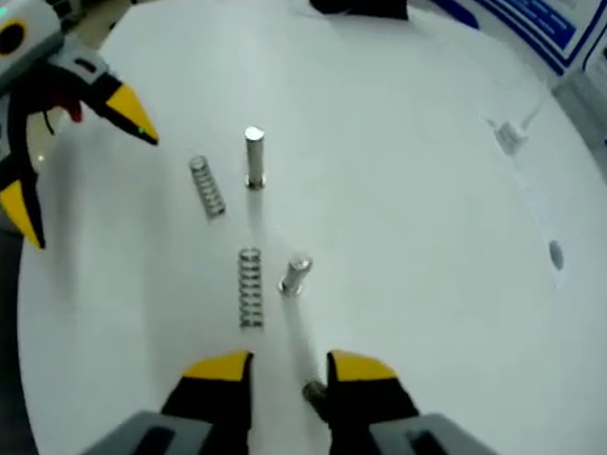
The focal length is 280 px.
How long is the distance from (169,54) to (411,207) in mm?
356

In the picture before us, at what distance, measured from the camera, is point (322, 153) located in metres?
0.240

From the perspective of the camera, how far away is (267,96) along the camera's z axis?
0.265m

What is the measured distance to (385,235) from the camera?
0.704 feet

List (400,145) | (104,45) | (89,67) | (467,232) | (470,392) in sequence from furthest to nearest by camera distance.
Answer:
1. (104,45)
2. (400,145)
3. (467,232)
4. (470,392)
5. (89,67)

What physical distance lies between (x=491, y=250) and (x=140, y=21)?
2.113 ft

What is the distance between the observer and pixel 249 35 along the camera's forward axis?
1.056 ft

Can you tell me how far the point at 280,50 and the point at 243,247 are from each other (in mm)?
276

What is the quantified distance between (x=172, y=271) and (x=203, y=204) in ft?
0.187

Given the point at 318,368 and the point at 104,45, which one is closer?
the point at 318,368

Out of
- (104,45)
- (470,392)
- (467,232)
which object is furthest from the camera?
(104,45)

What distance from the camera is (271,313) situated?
0.582ft

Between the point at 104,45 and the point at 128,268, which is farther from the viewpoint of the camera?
the point at 104,45

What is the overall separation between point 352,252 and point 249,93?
195 mm

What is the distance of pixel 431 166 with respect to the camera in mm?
256

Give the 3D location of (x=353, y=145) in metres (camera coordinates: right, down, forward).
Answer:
(0.048, -0.077, 0.250)

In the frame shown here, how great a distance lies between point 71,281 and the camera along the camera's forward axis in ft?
0.518

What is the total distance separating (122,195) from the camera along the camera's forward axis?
0.195 meters

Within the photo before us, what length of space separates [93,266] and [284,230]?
0.155 meters

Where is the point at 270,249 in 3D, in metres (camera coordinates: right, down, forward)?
(-0.024, 0.016, 0.196)

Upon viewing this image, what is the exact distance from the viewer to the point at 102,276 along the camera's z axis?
0.544 ft

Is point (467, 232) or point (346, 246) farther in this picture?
point (467, 232)

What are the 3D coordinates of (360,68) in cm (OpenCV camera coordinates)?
(7.7, -20.9, 31.5)
